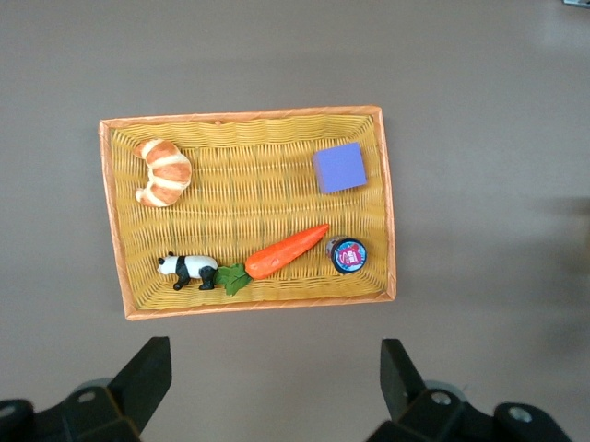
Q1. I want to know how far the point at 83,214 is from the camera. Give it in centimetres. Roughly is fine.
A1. Approximately 55 centimetres.

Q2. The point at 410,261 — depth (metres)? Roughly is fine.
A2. Approximately 0.58 metres.

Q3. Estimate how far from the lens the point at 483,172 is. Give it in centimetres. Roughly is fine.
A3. Approximately 58 centimetres.

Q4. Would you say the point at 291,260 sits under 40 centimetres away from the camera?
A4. No.

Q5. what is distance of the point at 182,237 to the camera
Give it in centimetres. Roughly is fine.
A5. Approximately 56 centimetres.

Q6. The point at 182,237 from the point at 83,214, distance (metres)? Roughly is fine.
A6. Approximately 0.16 metres.

